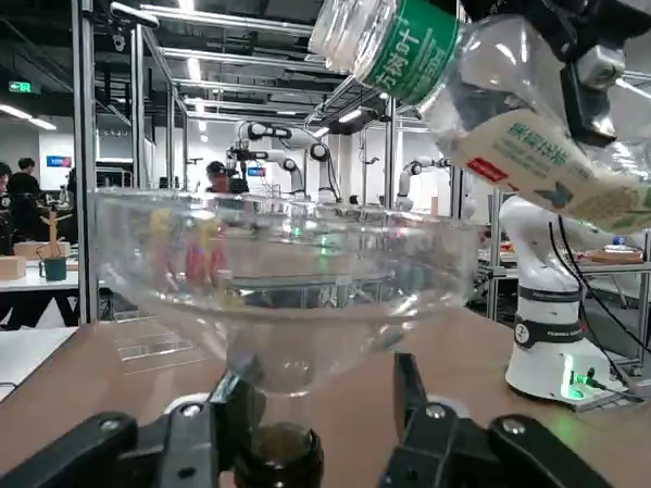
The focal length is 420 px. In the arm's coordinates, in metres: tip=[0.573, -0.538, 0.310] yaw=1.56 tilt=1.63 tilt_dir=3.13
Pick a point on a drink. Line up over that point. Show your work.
Drink: at (511, 119)
Going straight down, the gripper lands at: (327, 369)
Error right in the picture ≈ 0.080 m
Error up in the picture ≈ 0.039 m
Picture right, in the arm's axes = (cos(yaw), sin(yaw)) = (cos(1.56), sin(1.56)) = (0.011, 1.000)
Picture up, in the arm's axes = (-sin(yaw), cos(yaw)) = (-1.000, 0.011)
Move = error right · picture right + error up · picture up = 0.080 · (0.011, 1.000) + 0.039 · (-1.000, 0.011) = (-0.038, 0.080) m
New position = tip + move = (0.573, -0.538) + (-0.038, 0.080) = (0.535, -0.458) m
Distance to move = √((-0.038)² + 0.080²) = 0.089 m
Lined up before moving (within 0.02 m)? 0.089 ≥ 0.02, so no
